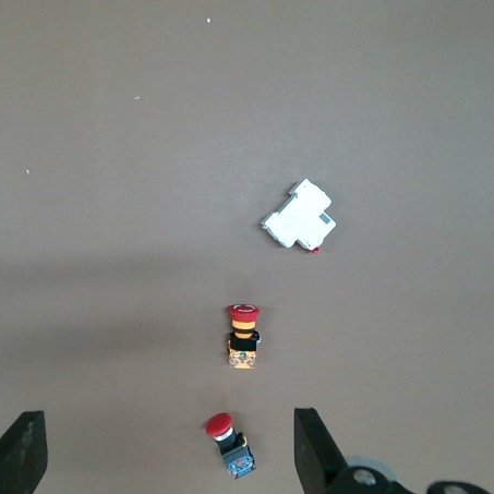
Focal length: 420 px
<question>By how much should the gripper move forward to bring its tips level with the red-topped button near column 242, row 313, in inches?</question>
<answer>14.2</answer>
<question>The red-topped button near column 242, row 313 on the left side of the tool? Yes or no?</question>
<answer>no</answer>
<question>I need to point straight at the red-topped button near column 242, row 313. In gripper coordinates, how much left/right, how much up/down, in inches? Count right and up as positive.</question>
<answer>(2.8, -1.8)</answer>
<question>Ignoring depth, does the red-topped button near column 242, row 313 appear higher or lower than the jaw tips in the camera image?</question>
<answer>higher</answer>
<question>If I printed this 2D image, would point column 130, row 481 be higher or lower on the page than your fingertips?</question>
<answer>lower</answer>
